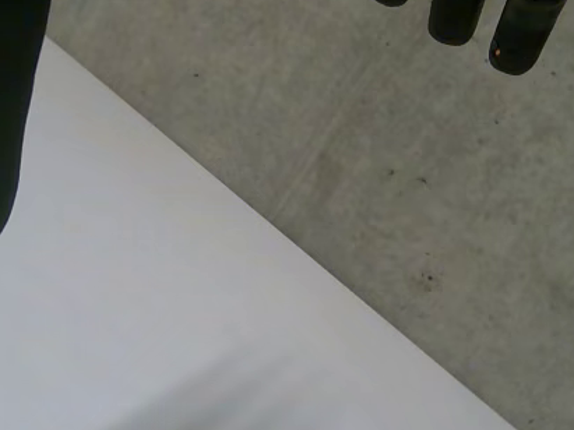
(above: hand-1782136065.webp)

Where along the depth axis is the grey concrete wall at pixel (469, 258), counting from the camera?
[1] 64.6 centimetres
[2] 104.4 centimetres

[1] 64.6 centimetres

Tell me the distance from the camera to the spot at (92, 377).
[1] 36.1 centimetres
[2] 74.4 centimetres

[1] 36.1 centimetres

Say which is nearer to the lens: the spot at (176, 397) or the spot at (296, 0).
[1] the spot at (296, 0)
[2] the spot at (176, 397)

[2] the spot at (176, 397)

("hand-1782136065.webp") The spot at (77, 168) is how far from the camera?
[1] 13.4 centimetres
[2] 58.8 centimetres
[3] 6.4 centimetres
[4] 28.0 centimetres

[2] 58.8 centimetres

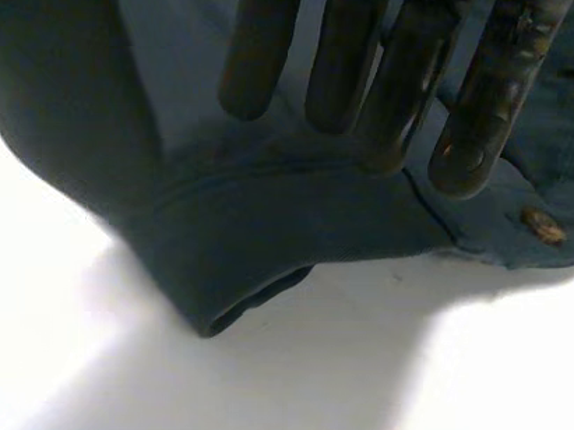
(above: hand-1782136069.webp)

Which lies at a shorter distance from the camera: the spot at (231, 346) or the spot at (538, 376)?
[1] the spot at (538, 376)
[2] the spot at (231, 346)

[2] the spot at (231, 346)

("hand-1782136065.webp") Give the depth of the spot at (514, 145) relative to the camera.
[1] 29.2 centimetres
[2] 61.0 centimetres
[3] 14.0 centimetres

[2] 61.0 centimetres

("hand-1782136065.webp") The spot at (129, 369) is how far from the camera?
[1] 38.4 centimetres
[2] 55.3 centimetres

[1] 38.4 centimetres

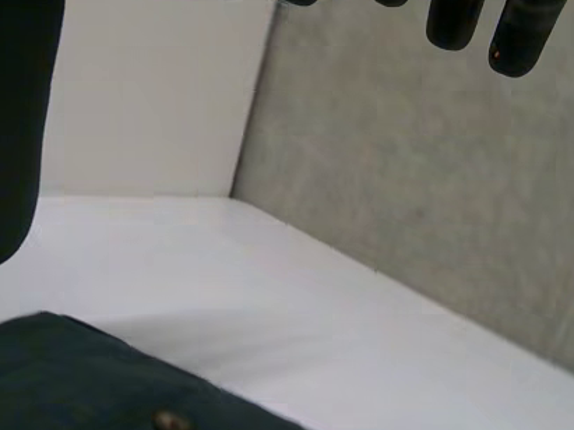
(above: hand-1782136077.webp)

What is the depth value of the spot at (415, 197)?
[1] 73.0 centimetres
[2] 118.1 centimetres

[1] 73.0 centimetres

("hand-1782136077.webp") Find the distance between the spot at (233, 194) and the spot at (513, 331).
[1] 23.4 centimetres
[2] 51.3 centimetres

[2] 51.3 centimetres

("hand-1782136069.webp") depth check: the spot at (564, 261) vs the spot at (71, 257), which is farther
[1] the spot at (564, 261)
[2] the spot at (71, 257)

[1] the spot at (564, 261)

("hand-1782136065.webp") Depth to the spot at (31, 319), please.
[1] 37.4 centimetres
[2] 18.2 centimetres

[1] 37.4 centimetres

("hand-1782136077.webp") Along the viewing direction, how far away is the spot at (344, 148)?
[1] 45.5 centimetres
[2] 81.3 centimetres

[2] 81.3 centimetres

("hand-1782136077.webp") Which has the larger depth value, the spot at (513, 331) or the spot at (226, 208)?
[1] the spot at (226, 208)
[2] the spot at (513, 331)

[1] the spot at (226, 208)

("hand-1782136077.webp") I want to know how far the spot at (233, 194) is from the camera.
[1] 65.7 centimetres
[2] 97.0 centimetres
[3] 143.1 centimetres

[2] 97.0 centimetres

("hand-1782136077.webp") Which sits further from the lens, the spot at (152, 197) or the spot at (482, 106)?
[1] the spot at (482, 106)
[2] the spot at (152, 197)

[2] the spot at (152, 197)

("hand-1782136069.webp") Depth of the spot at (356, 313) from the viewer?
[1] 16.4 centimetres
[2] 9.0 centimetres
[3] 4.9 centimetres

[1] 16.4 centimetres

